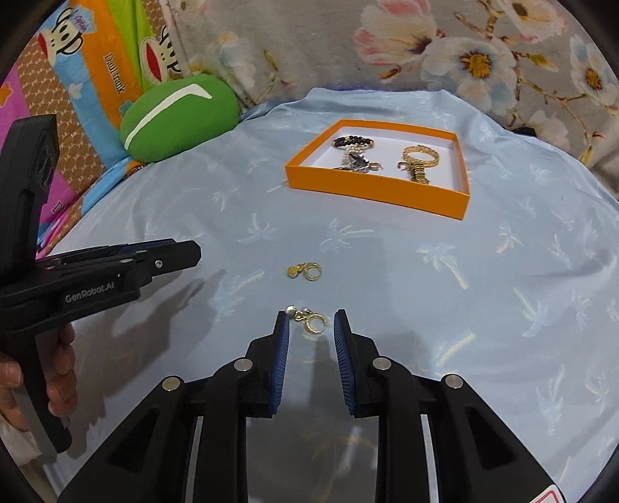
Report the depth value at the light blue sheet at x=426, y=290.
about 16.3 cm
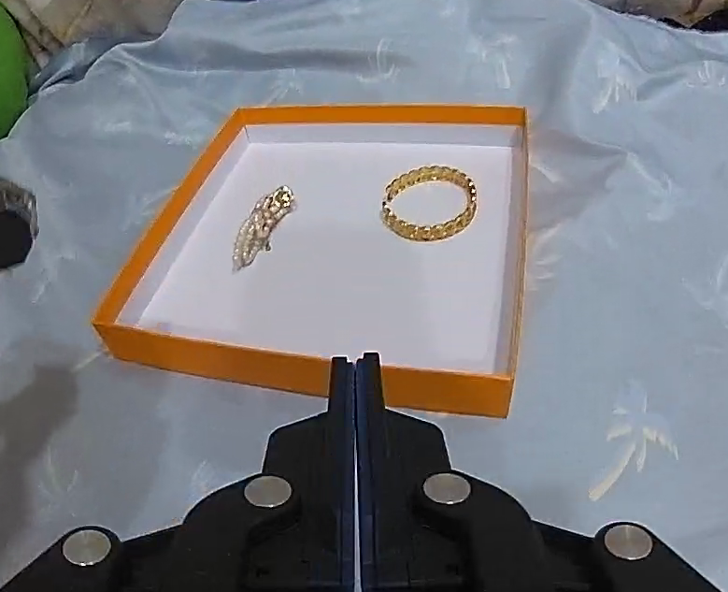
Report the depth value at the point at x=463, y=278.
about 30.2 cm
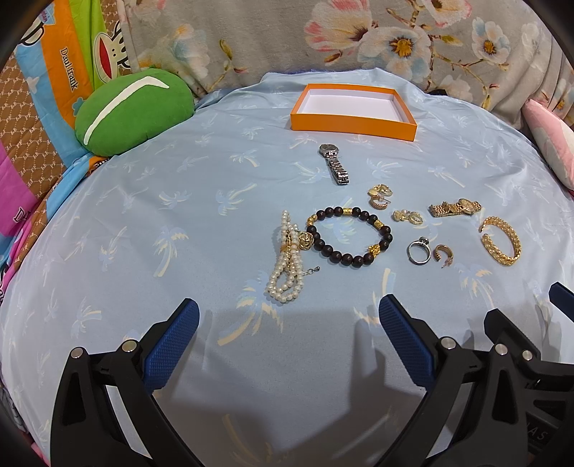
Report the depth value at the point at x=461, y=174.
about 22.6 cm
